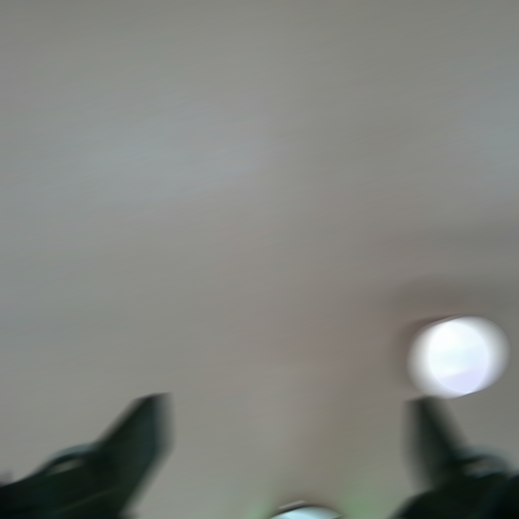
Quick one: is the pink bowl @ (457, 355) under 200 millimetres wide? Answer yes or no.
Yes.
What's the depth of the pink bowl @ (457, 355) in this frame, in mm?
643 millimetres.
